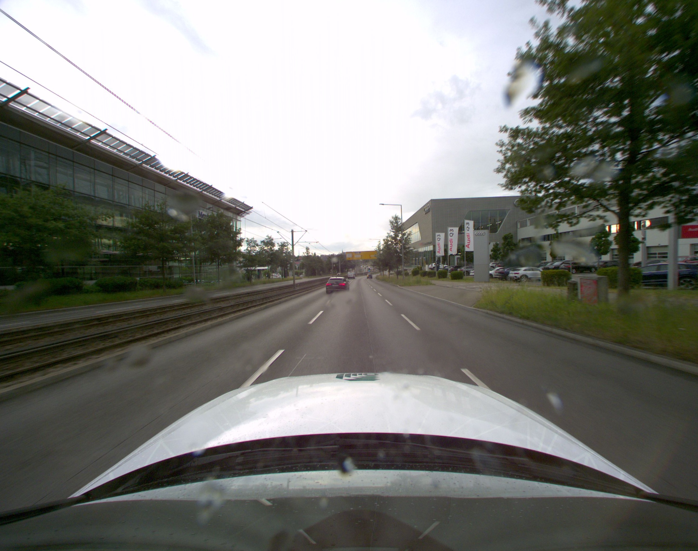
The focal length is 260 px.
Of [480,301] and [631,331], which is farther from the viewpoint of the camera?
[480,301]

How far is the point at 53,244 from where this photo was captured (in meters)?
17.5

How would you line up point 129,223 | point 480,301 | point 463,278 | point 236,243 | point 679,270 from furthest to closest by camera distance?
point 236,243
point 463,278
point 129,223
point 679,270
point 480,301

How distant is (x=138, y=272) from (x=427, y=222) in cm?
8231

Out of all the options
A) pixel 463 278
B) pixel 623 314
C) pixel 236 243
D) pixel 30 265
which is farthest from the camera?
pixel 236 243

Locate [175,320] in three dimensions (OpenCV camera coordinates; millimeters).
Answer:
(-6922, 1792, 10125)

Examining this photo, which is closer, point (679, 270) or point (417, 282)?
point (679, 270)

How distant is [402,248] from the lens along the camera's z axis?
3770 cm

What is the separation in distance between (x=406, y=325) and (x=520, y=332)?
289 centimetres

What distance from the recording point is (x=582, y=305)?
7544 mm

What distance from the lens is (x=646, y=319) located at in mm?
5925

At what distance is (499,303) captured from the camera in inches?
403

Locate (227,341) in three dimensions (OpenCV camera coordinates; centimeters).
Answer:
(-300, 159, 618)

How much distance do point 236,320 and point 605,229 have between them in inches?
1722

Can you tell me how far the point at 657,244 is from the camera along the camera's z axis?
3945cm

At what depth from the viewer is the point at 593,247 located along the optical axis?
34007mm

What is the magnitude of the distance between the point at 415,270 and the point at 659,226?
2238 inches

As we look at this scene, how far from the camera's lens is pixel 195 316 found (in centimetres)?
1132

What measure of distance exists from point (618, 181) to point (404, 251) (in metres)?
35.4

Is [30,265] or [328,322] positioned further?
[30,265]

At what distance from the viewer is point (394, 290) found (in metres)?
24.2

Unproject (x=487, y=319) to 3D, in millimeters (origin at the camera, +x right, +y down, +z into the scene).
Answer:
(4384, 1472, 8548)

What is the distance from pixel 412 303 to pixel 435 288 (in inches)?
438
